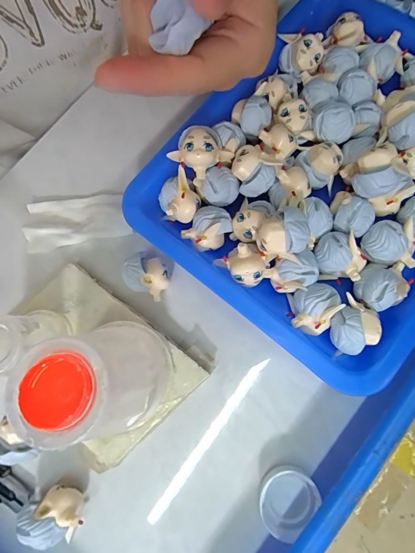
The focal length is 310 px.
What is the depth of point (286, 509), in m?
0.15
